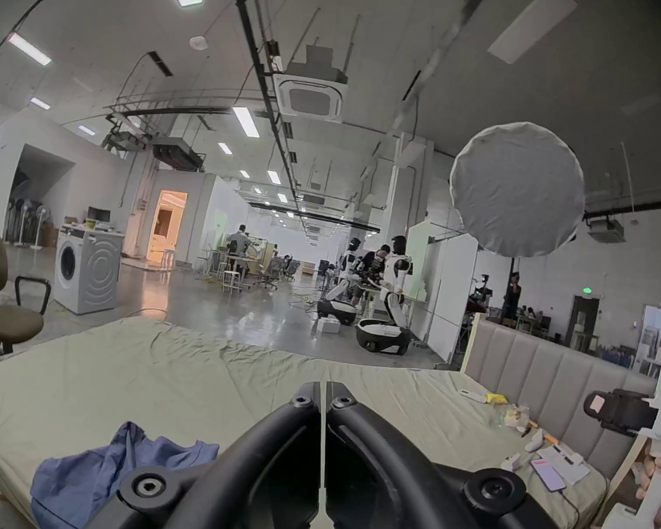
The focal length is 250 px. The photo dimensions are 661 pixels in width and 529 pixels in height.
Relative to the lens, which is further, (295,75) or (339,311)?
(339,311)

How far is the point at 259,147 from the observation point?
7067 mm

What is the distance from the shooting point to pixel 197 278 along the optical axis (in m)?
5.687

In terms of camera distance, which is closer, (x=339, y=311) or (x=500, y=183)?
(x=500, y=183)

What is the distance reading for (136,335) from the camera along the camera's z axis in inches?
34.80

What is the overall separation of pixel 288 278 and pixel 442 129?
5921mm

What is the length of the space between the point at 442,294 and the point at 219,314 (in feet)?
10.959

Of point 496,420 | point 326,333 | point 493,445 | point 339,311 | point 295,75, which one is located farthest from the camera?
point 339,311

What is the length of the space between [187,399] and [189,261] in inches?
271.07

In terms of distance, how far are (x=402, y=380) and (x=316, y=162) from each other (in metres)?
8.214

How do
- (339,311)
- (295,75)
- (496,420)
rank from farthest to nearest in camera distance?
(339,311) > (295,75) > (496,420)

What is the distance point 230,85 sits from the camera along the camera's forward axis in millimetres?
4904

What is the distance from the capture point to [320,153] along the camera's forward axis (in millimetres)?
7865

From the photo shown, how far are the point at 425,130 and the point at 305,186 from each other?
431.7 centimetres

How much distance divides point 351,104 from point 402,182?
2.451 metres

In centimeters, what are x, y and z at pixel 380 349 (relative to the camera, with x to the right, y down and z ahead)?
(64.4, 108.2, 303.1)

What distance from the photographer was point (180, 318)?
2695 mm

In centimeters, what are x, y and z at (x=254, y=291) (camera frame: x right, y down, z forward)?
(-181.2, 62.9, 573.0)

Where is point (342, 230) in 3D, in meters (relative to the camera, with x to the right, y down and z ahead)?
(0.386, -1.073, 7.774)

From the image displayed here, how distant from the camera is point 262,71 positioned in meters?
2.891

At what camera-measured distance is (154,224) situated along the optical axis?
20.459ft

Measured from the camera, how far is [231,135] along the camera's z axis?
675.2 centimetres

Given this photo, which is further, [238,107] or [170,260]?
[170,260]
